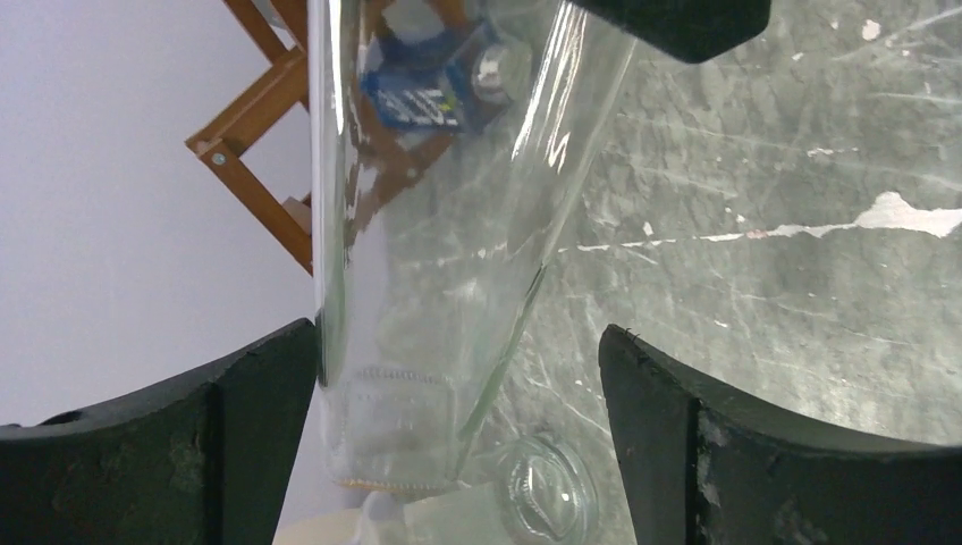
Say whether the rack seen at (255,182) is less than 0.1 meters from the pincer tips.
No.

